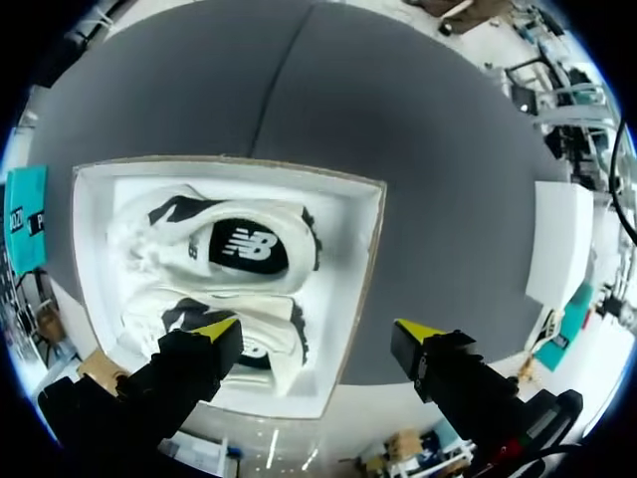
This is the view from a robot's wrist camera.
Point [178, 207] is at a depth of 17.1 centimeters.
A string stretched from point [178, 207] to point [198, 114] would measure 14.7 centimeters.
Out of point [479, 279] and point [185, 189], closest to the camera is point [185, 189].
Comparing point [292, 216] with point [288, 342], the object at greater depth is point [288, 342].
Point [354, 136] has a depth from the camera of 24.1 centimeters.
Point [198, 114] is at a depth of 20.9 centimeters.
The real-world distance between point [479, 279] and point [288, 342] is approximately 36.0 centimeters.
From point [292, 216] to point [354, 136] it is 14.6 centimeters.
